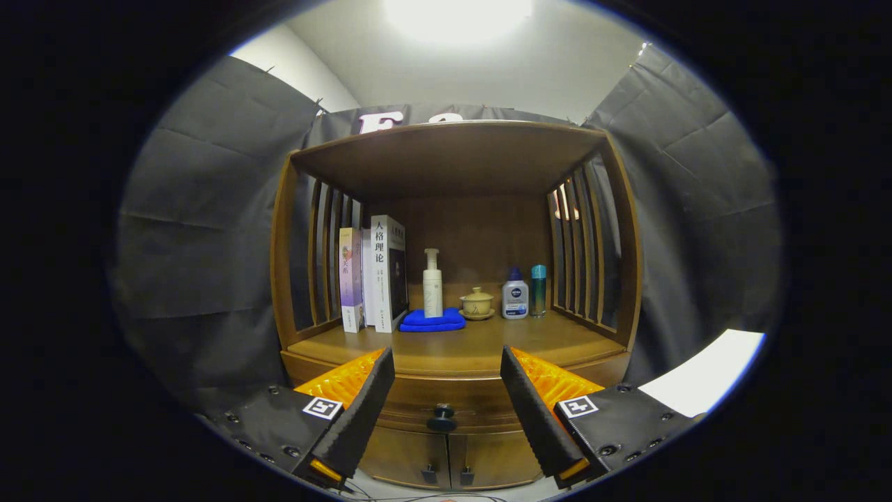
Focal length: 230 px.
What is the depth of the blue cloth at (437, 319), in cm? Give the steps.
Physical size ≈ 12.5 cm
Edges: (402, 322), (463, 318)
Size in the image = √((463 − 402)² + (322 − 318)²) = 61 px
Depth = focal length × physical size / size in the image = 230 × 12.5 / 61 = 47.1 cm
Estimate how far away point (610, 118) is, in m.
0.955
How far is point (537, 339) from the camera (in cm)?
36.1
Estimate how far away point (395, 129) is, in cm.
28.2
